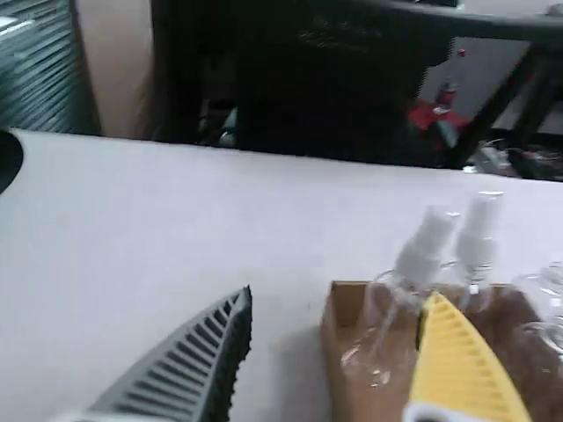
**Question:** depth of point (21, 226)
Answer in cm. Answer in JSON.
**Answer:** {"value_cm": 40.0}

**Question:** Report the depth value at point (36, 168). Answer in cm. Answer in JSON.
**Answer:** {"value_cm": 47.5}

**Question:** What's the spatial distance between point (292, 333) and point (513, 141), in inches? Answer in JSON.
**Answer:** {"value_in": 82.3}

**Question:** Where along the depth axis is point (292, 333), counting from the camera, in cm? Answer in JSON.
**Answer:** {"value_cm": 33.4}

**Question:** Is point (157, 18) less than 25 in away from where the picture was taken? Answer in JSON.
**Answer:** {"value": false}

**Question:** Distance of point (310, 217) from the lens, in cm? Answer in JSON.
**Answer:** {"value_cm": 44.4}

